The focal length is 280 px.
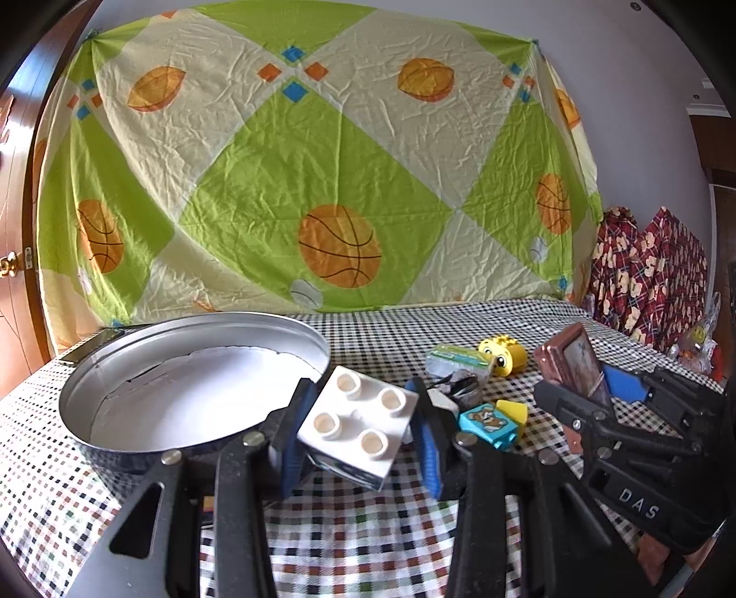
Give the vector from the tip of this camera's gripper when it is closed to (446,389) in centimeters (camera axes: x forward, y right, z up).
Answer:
(10.6, 7.8, -3.3)

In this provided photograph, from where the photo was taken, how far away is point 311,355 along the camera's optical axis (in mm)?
303

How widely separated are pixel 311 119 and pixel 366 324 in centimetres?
39.1

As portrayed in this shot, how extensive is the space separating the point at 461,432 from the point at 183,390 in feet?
0.977

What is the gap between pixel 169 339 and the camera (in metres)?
0.307

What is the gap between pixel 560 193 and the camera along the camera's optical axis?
21.31 inches

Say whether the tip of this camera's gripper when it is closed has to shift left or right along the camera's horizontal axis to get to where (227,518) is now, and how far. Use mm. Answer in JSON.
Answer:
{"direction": "left", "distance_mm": 29}

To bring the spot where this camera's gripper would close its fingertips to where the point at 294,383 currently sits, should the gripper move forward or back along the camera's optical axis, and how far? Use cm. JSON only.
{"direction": "forward", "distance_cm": 16.0}

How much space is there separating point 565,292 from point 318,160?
0.680 meters

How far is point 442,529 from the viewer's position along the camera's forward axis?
13.0cm

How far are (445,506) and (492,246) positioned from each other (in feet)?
1.827

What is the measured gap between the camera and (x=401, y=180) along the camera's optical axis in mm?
485

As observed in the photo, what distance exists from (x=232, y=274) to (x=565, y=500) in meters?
0.551

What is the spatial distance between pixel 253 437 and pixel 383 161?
512 mm

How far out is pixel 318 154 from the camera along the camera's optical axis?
0.439 meters

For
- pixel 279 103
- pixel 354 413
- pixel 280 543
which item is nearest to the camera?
pixel 354 413

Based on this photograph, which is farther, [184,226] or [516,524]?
[184,226]

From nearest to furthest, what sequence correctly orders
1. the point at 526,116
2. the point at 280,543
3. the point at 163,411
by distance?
the point at 280,543 → the point at 163,411 → the point at 526,116

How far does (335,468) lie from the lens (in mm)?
86

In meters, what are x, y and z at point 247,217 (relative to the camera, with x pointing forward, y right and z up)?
(0.450, -0.199, 0.171)

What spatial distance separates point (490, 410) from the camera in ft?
0.667

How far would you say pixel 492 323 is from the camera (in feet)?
1.632

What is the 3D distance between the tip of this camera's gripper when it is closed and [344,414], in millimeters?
46

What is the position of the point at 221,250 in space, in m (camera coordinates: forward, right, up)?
(0.467, -0.255, 0.119)

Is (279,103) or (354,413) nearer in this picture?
(354,413)

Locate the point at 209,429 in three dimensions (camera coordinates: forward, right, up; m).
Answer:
(0.210, -0.134, -0.103)

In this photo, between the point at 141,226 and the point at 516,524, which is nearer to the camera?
the point at 516,524
